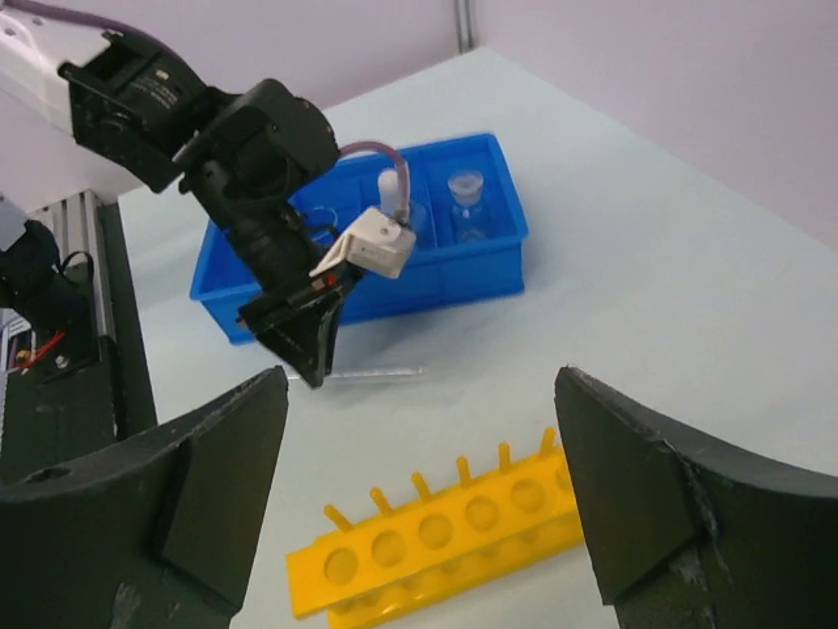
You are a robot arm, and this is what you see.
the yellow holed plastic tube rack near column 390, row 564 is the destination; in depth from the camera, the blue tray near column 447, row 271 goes closer
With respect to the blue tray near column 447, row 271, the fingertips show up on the left side of the frame.
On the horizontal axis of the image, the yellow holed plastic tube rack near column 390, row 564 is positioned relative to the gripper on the left.
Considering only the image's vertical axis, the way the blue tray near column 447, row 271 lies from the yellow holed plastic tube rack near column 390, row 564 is up.
